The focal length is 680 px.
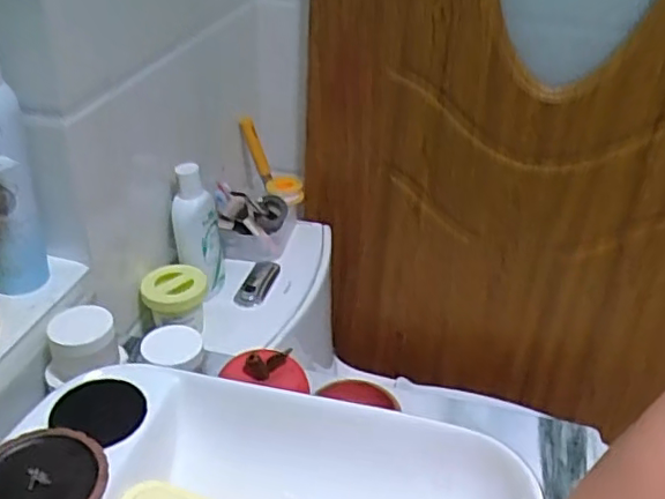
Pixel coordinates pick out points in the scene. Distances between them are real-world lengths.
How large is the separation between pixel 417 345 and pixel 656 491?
1.050m

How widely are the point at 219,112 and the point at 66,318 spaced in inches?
23.11

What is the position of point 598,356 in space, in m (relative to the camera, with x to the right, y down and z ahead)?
(0.511, 0.205, 1.315)

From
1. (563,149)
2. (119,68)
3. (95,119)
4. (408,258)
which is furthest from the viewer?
(119,68)

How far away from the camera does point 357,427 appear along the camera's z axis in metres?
0.542

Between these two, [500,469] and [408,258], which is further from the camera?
[408,258]

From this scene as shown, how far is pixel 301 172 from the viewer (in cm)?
127.8

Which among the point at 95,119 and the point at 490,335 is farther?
the point at 490,335

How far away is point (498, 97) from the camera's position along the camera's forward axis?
45.20 inches

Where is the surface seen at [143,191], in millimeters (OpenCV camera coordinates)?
(-242, -75, 859)

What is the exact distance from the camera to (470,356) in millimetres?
1347

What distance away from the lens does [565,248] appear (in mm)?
1218

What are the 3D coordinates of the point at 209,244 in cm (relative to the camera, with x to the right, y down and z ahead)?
(-16.8, -0.7, 91.6)

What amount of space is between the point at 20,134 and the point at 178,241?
30.7cm

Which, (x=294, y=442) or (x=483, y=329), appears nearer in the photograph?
(x=294, y=442)

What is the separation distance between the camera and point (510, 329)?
1.312 meters

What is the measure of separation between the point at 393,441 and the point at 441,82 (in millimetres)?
740

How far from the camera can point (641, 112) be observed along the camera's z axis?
105.9 cm

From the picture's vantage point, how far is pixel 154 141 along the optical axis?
33.65 inches

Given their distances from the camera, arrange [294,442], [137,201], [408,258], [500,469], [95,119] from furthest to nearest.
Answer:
[408,258] → [137,201] → [95,119] → [294,442] → [500,469]

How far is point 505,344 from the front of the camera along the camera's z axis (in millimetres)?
1330

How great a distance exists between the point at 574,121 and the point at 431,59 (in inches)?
9.68

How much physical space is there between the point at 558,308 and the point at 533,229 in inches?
7.29
